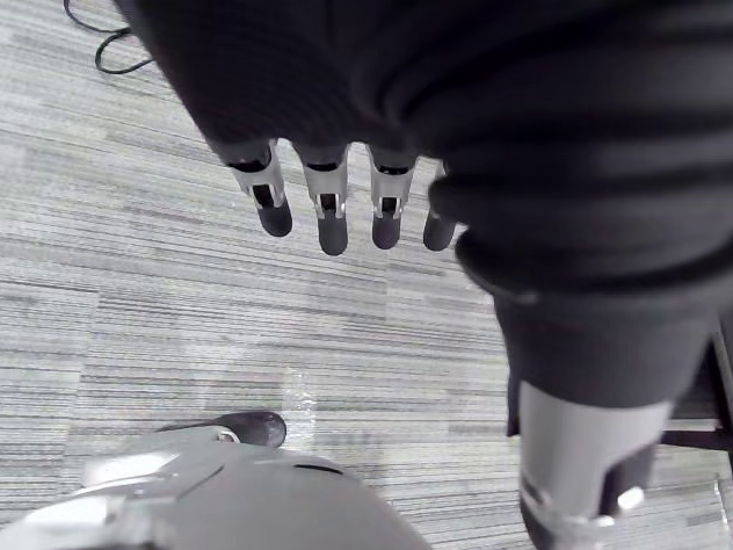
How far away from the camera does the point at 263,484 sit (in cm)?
16.9

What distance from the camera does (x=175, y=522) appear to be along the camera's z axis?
13.0 centimetres

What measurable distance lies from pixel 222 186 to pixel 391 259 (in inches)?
12.18

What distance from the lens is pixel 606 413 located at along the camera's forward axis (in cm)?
6.6

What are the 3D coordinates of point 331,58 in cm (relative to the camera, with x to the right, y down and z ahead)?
(-0.6, -3.8, 6.3)

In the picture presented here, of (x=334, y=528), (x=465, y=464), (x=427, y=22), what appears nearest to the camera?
(x=427, y=22)

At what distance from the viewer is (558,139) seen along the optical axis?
0.165 ft

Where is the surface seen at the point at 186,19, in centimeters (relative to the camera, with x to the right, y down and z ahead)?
(-3.0, -4.3, 6.1)

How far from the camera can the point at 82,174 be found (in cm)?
53.3

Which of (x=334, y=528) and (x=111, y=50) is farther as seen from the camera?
(x=111, y=50)

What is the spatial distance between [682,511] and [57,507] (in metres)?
1.13

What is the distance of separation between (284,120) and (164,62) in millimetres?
24

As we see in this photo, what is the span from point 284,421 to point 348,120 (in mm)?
528

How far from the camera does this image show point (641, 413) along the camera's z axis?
0.07 metres

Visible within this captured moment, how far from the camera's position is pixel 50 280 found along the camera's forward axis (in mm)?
494

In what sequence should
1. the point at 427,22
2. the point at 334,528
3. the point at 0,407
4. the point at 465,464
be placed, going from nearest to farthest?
1. the point at 427,22
2. the point at 334,528
3. the point at 0,407
4. the point at 465,464

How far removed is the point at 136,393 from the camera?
0.49 meters

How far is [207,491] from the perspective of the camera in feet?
0.51

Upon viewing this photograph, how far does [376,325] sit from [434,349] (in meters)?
0.12

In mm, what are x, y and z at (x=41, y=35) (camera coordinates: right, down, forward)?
(-501, -369, 555)

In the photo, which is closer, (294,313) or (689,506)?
(294,313)

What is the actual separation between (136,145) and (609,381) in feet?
2.22

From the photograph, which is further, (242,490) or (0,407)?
(0,407)
